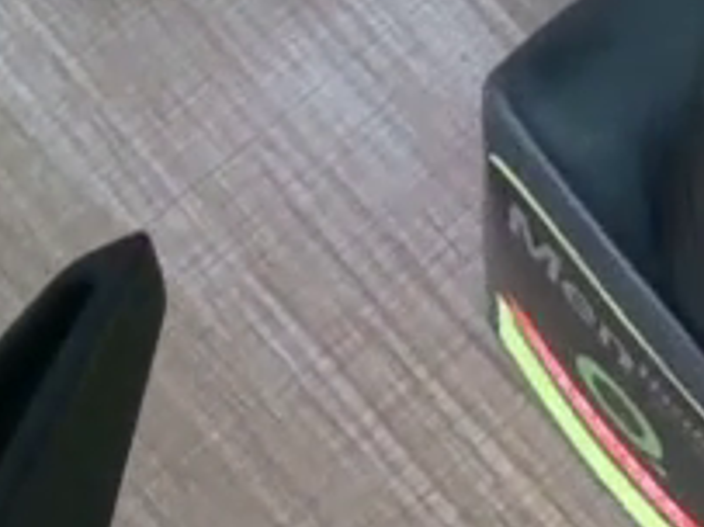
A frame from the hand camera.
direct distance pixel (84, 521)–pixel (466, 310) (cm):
11
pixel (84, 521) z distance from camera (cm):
10
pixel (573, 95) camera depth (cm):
10
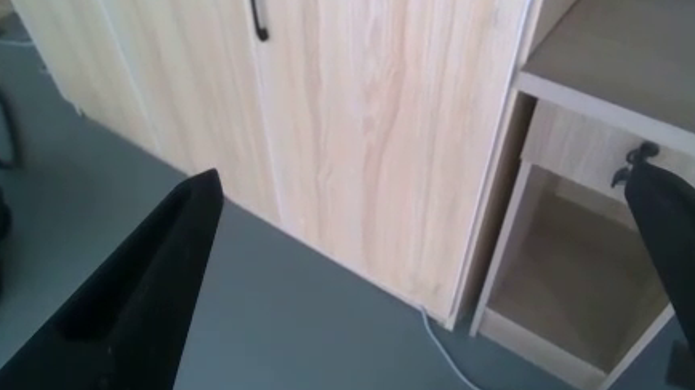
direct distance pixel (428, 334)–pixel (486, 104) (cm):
58
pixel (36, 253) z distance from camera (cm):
123
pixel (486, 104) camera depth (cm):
65
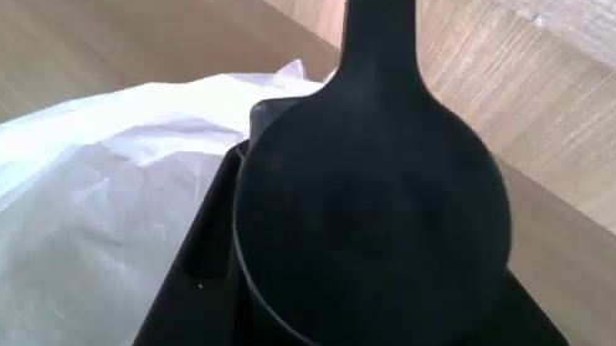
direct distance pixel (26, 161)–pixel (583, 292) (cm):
44
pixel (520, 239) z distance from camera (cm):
35
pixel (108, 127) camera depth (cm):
27
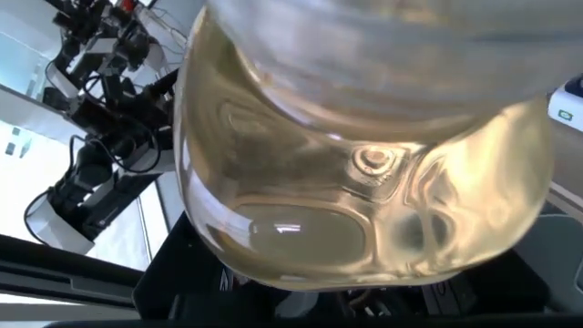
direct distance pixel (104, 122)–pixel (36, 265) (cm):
34
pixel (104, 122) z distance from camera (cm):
55
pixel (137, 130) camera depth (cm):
58
